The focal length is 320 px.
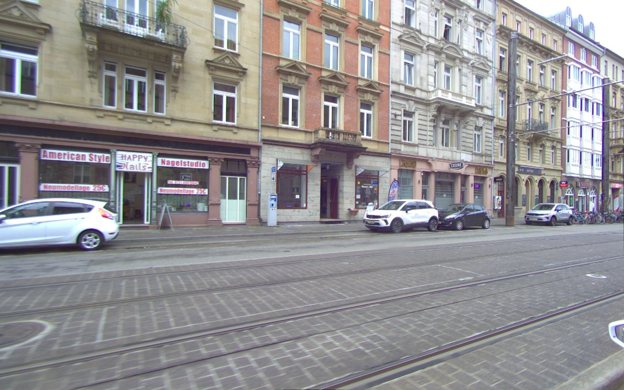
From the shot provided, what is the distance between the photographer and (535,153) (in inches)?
1209

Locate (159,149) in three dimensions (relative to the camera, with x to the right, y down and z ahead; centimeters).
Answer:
(-692, -206, 1425)

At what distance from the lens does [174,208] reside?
14989mm

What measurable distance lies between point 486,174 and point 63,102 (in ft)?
92.0

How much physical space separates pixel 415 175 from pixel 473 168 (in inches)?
261

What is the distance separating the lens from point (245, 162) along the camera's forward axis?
16.4 meters

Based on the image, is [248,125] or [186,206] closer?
[186,206]

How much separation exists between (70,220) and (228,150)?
7.95 meters

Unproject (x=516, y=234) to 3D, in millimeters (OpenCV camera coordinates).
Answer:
(9075, 1588, 14378)

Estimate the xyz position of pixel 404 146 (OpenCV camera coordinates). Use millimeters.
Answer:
(6218, -3371, 21989)

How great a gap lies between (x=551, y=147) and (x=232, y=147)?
32885mm

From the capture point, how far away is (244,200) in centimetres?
1657

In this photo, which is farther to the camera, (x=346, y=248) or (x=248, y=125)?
(x=248, y=125)

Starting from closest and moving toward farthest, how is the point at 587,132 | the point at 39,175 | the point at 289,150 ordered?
the point at 39,175 → the point at 289,150 → the point at 587,132

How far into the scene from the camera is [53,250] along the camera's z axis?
889 cm

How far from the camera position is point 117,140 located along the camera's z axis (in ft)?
44.0

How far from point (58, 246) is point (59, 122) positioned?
552cm

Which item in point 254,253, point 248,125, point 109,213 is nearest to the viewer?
point 254,253

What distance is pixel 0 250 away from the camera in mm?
8626

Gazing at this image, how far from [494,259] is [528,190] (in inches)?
1115

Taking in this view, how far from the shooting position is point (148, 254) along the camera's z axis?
26.9 ft

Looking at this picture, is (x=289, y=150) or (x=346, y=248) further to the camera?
(x=289, y=150)

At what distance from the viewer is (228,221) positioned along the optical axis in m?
15.8
